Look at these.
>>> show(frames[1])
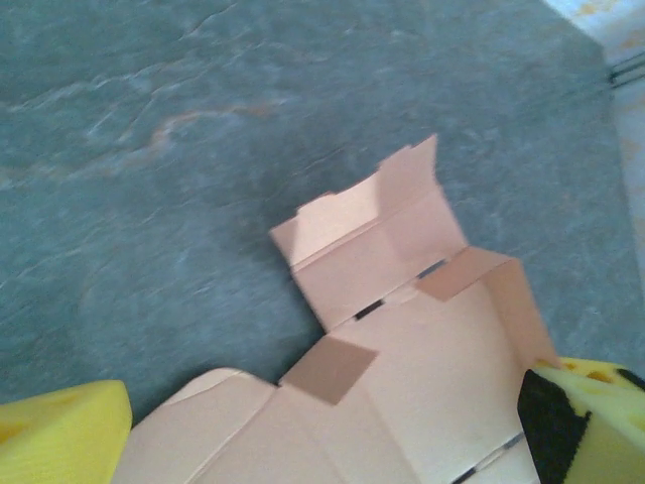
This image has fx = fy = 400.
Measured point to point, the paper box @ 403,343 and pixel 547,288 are 0.243 m apart.
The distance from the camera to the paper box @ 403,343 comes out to 0.244 m.
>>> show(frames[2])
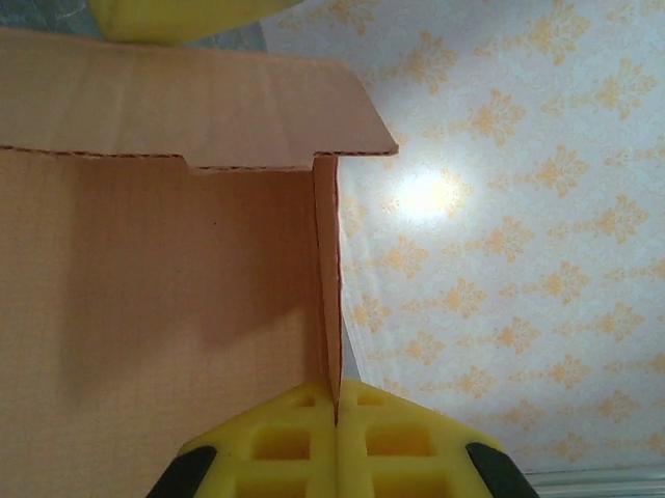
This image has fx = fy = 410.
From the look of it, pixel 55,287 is 0.119 m from the camera.
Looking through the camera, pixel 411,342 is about 0.559 m away.
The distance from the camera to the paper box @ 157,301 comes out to 0.123 m.
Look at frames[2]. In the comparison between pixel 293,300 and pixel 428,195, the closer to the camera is pixel 293,300.
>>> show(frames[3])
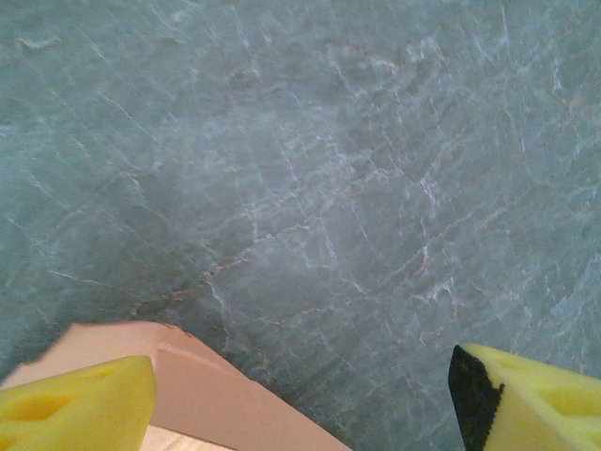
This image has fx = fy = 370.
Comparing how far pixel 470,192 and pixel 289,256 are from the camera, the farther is pixel 470,192.
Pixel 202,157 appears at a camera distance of 0.187 m.
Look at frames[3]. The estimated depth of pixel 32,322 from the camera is 0.165 m.
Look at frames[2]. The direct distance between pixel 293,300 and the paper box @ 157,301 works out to 0.041 m.
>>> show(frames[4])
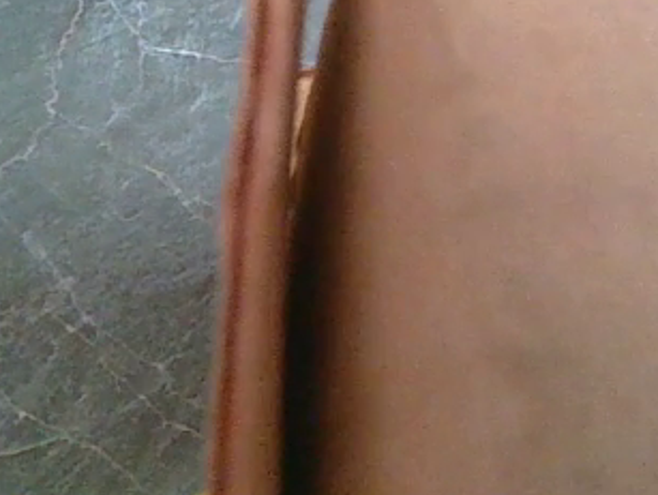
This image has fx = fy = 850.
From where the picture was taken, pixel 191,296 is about 0.123 m away.
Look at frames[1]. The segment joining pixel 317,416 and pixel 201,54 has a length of 0.215 m.
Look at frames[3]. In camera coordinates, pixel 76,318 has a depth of 0.171 m.
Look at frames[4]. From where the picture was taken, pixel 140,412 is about 0.119 m away.
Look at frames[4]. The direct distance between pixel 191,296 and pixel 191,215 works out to 0.012 m.
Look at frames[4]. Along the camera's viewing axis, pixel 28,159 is 0.113 m out.
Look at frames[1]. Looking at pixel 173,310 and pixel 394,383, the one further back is pixel 394,383.
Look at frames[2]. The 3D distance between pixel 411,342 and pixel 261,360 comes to 0.468 m.
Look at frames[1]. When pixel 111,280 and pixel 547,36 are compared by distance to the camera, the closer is pixel 111,280.
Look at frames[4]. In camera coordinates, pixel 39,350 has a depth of 0.113 m.
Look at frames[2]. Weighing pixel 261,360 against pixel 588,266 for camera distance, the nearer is pixel 261,360.
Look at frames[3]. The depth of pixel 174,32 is 0.177 m.
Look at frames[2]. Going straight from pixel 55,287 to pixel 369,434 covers 0.104 m.
